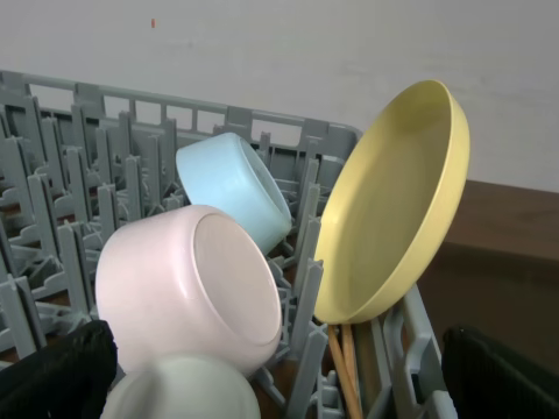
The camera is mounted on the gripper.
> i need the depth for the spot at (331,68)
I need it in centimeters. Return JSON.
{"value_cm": 55.3}
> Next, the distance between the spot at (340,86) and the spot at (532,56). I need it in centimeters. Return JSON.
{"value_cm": 27.3}
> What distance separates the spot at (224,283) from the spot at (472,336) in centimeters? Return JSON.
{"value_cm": 13.6}
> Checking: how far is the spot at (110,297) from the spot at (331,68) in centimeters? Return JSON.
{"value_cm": 47.5}
